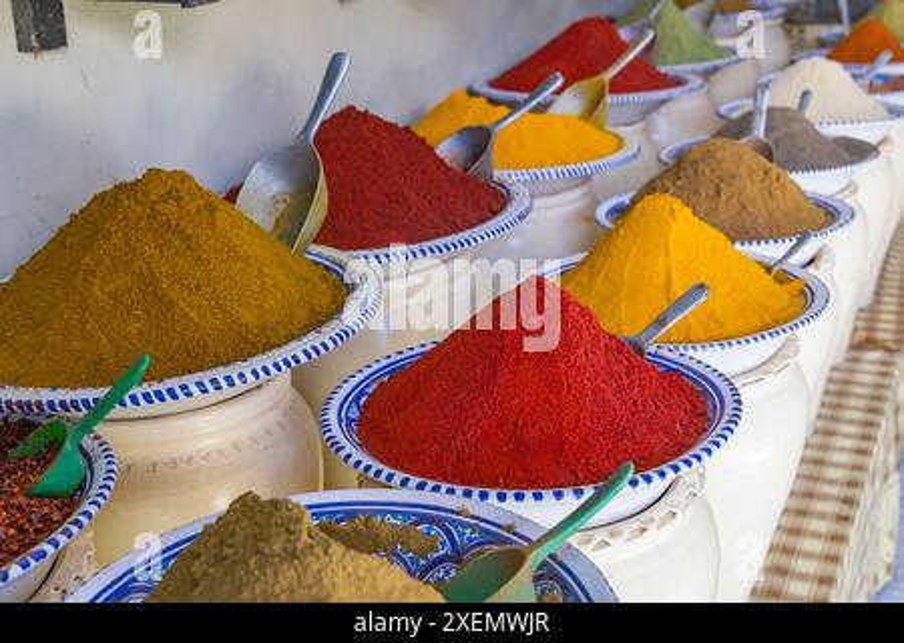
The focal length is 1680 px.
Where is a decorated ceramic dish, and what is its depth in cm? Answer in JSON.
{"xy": [400, 511], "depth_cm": 136.8}
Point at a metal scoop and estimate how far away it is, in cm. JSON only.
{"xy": [294, 177], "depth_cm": 193.7}
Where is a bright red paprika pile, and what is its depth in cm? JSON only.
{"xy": [533, 404], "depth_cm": 151.2}
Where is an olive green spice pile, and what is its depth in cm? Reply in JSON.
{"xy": [280, 563], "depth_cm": 117.2}
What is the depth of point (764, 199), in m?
2.158
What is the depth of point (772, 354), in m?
1.828
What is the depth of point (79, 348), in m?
1.527
